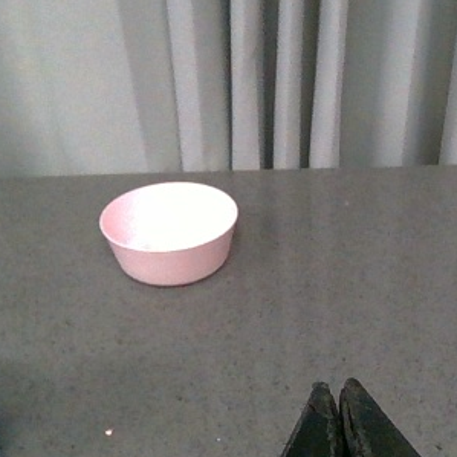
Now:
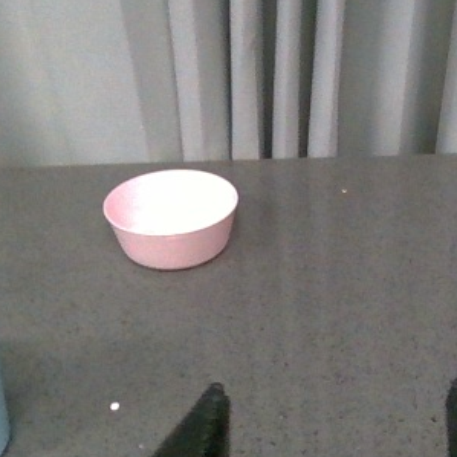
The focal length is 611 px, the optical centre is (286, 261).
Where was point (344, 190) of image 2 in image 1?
[347, 202]
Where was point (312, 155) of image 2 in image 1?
[314, 165]
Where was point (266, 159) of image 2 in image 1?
[267, 170]
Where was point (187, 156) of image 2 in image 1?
[186, 166]
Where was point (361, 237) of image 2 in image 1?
[364, 252]
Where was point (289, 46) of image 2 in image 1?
[291, 55]
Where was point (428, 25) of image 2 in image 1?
[433, 33]
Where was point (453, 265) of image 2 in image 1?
out of view
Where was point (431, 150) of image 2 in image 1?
[435, 160]
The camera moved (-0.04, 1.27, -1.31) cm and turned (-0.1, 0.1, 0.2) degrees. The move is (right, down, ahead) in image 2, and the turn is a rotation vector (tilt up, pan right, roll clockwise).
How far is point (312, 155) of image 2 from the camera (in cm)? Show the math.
In image 1: (314, 165)
Lens distortion: small
Without the rotation = (314, 165) rotated by (0.1, -0.1, -0.2) degrees = (313, 164)
Parallax in y = 164 − 155 = 9 px, too small to triangulate
Depth by eye ≈ 73.4 cm
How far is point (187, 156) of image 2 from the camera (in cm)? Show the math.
In image 1: (186, 166)
Lens distortion: small
Without the rotation = (186, 166) rotated by (0.1, -0.1, -0.2) degrees = (185, 165)
Parallax in y = 165 − 156 = 9 px, too small to triangulate
Depth by eye ≈ 72.2 cm
